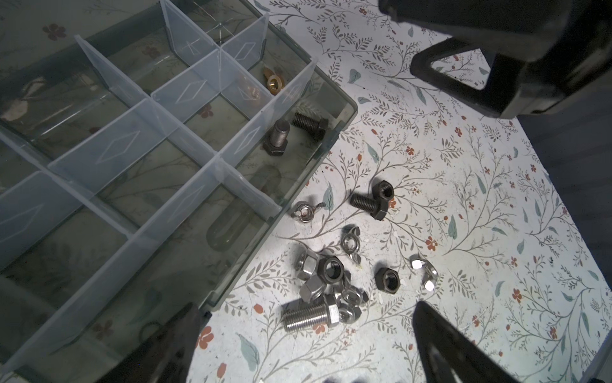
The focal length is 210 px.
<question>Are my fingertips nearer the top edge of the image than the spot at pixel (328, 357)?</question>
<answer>Yes.</answer>
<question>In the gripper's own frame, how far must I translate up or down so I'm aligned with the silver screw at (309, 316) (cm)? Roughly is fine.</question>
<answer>Down 9 cm.</answer>
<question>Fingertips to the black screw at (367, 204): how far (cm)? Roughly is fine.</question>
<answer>17 cm.</answer>
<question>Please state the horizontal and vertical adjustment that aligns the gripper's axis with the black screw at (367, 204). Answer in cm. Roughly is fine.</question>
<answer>Right 7 cm, down 4 cm.</answer>
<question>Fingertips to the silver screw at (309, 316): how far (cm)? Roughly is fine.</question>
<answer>11 cm.</answer>
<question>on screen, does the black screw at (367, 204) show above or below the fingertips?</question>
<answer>Above.</answer>
